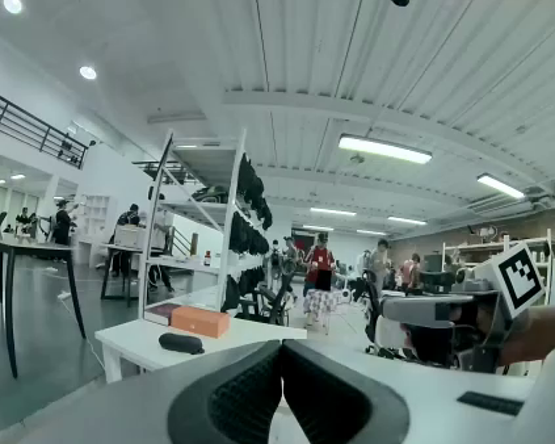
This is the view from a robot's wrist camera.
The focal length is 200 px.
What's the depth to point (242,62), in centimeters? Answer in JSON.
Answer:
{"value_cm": 166}
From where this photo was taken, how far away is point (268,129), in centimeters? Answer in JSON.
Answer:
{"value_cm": 272}
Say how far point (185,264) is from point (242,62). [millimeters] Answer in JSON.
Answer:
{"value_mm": 1913}
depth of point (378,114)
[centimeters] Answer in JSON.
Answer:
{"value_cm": 194}
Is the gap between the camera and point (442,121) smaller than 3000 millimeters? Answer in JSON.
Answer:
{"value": true}
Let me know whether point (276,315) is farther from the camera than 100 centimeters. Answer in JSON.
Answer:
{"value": true}
